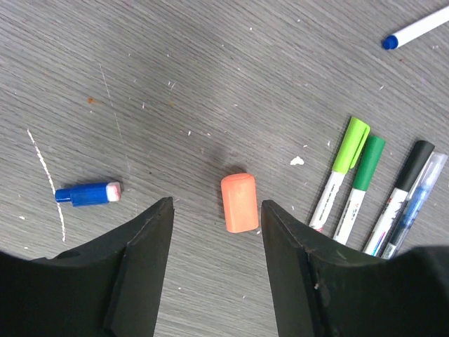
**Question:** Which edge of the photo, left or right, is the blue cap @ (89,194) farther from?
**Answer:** Right.

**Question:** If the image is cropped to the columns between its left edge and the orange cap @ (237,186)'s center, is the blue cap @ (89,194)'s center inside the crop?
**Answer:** Yes.

